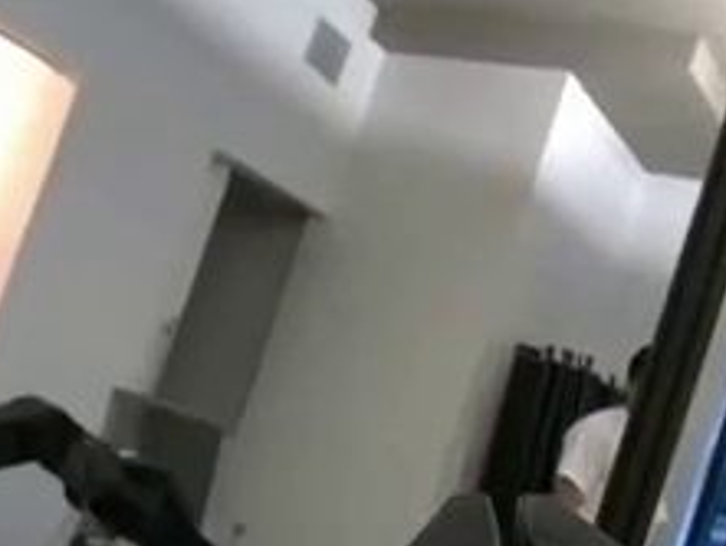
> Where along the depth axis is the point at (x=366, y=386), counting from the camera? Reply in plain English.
It's roughly 4.41 m from the lens.
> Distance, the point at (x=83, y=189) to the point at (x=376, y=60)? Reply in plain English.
Just about 1.56 m.
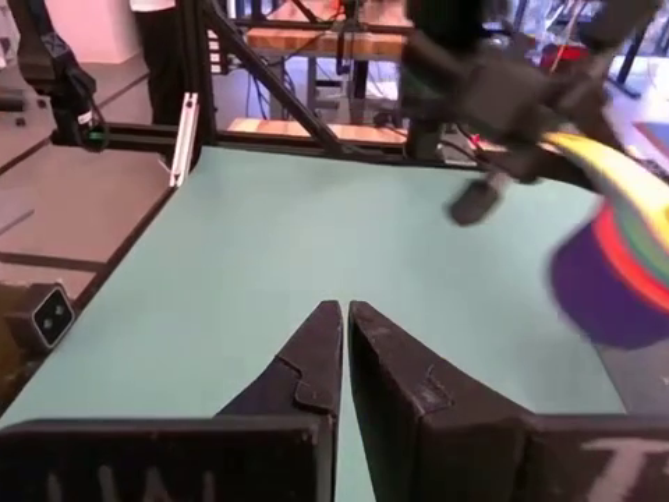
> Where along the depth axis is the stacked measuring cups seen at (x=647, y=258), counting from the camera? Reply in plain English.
It's roughly 0.24 m from the lens.
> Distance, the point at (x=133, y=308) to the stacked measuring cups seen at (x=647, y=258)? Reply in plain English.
Just about 0.42 m.
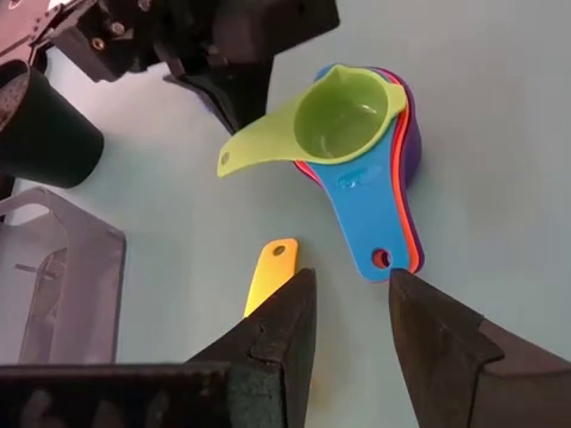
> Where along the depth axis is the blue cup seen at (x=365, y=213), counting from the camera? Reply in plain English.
It's roughly 0.20 m from the lens.
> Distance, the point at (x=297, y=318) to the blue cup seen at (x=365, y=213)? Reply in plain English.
Just about 0.14 m.
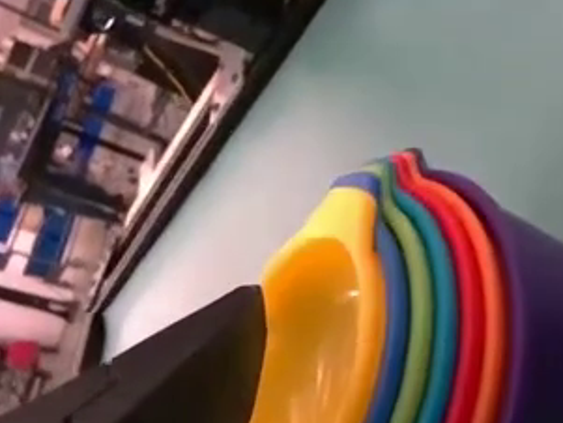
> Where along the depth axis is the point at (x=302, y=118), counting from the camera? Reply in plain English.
It's roughly 0.35 m from the lens.
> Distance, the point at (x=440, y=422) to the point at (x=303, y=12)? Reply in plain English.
Just about 0.34 m.
